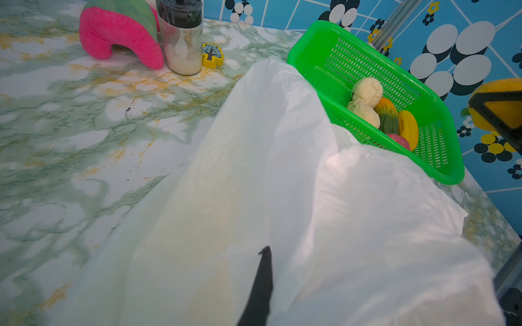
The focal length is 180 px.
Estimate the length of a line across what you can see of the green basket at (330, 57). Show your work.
Actual size ≈ 38.0 cm
Opposite edges: (295, 45), (462, 162)
Size in the image = √((462 − 295)² + (162 − 45)²) = 204 px
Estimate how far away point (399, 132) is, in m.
0.430
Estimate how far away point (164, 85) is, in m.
0.321
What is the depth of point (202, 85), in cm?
35.0
